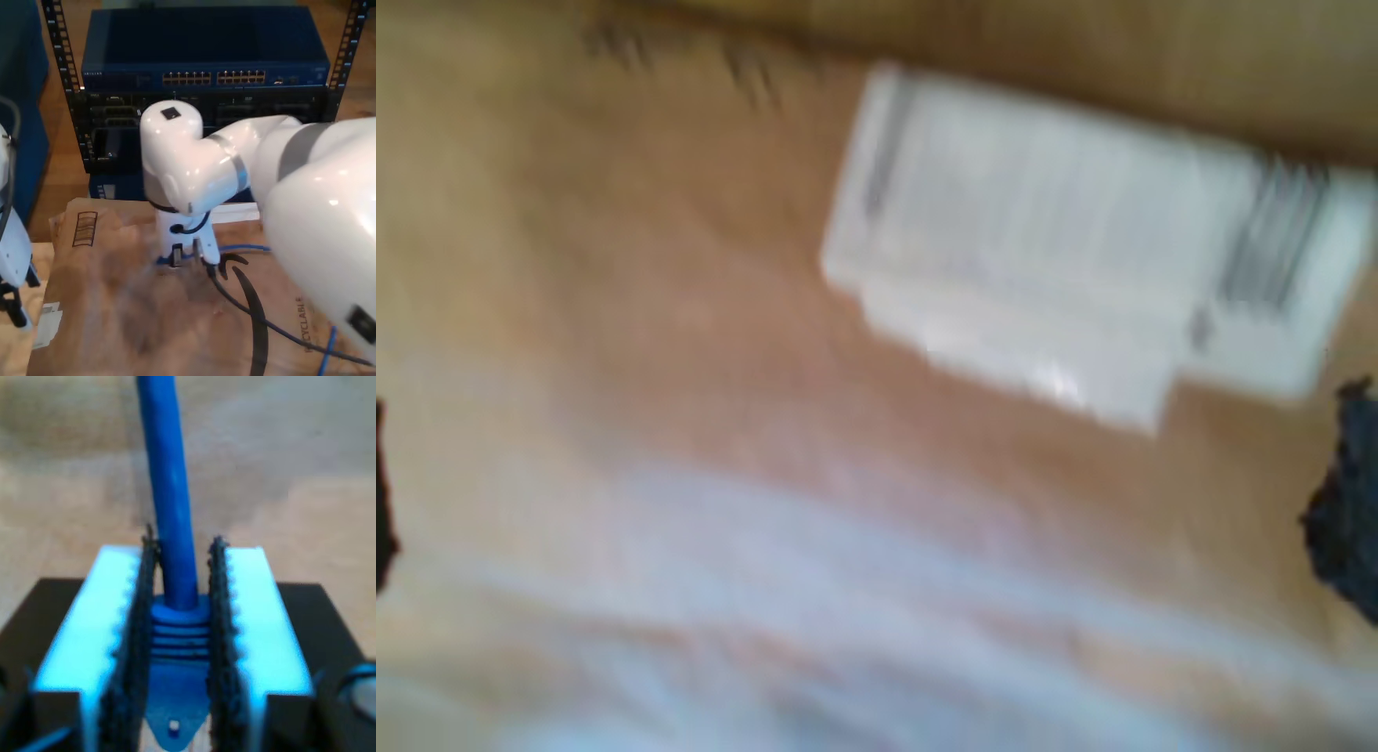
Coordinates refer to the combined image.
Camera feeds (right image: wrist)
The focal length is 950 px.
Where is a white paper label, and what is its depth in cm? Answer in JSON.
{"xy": [1081, 249], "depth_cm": 14.5}
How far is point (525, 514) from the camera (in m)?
0.211
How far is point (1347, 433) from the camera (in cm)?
12.8
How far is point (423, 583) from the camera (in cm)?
25.2
